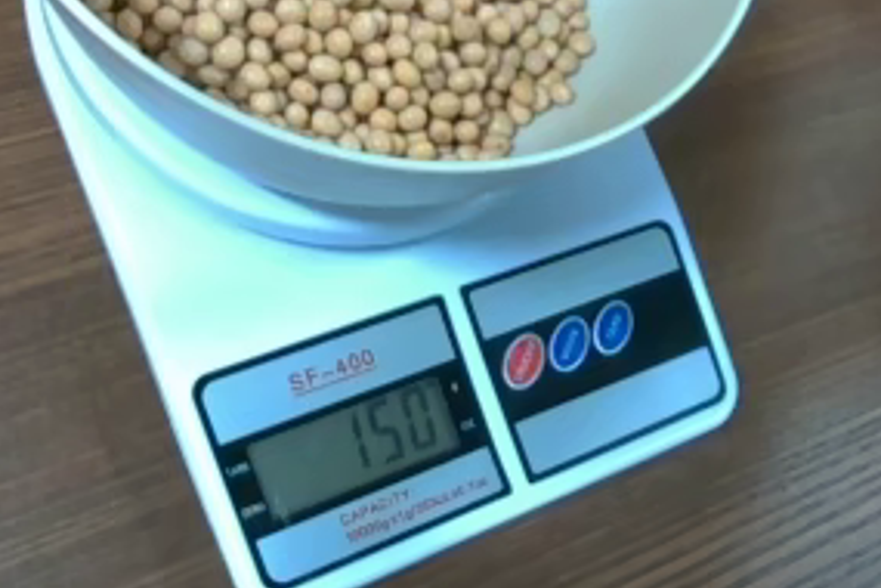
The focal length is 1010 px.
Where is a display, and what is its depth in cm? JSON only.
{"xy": [381, 434], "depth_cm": 25.7}
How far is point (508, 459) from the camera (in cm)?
26.9
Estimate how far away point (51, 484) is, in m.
0.247
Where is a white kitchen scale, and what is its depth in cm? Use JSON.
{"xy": [431, 360], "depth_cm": 26.3}
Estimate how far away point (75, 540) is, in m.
0.246
